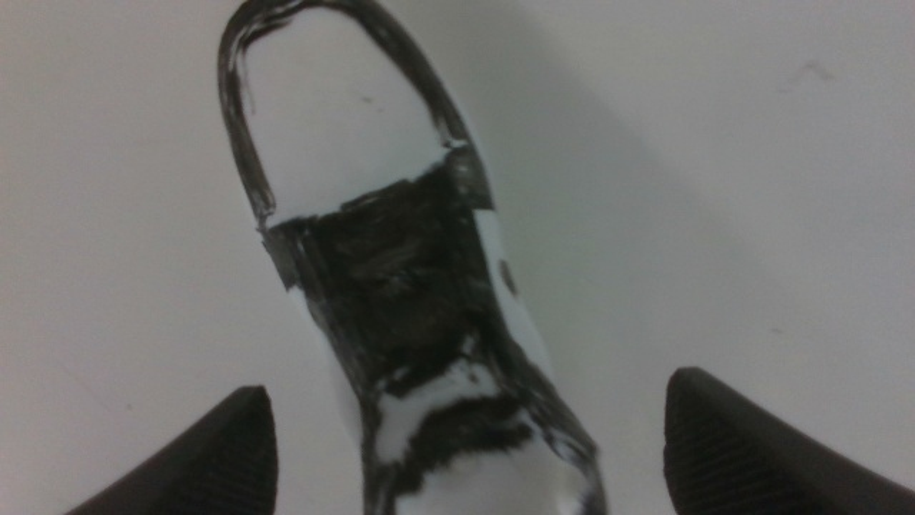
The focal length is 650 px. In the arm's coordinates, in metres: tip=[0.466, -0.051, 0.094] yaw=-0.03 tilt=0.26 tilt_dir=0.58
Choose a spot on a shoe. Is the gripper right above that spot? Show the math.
Shoe: at (471, 398)
Where the gripper would land: (479, 426)
Gap right in the picture: about -0.001 m
Gap up in the picture: about 0.006 m
Picture right, in the arm's axes = (cos(yaw), sin(yaw)) = (cos(-0.03), sin(-0.03)) = (1.000, -0.030)
Picture up, in the arm's axes = (-sin(yaw), cos(yaw)) = (0.030, 1.000)
Move = gap right * picture right + gap up * picture up = -0.001 * (1.000, -0.030) + 0.006 * (0.030, 1.000) = (-0.001, 0.006) m
Goal = tip + move = (0.466, -0.051) + (-0.001, 0.006) = (0.465, -0.045) m
Length of the move = sqrt((-0.001)^2 + 0.006^2) = 0.006 m
Lined up (within 0.02 m)? 0.006 < 0.02, so yes
